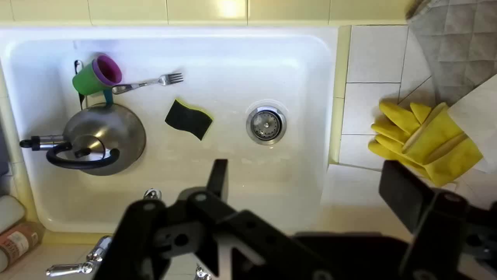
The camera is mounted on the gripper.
Input: Could you estimate how far the green cup at (86, 81) is from the camera?
Output: Around 71cm
Input: Could you estimate how far the drain is from the camera?
Output: Around 79cm
Input: Could you estimate how far the tabletop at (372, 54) is from the camera?
Output: Around 57cm
Input: Could you estimate how far the grey quilted cloth is from the camera?
Output: Around 49cm
Input: Could you estimate how far the sink is from the camera?
Output: Around 75cm
Input: Could you estimate how far the fork is from the camera?
Output: Around 76cm
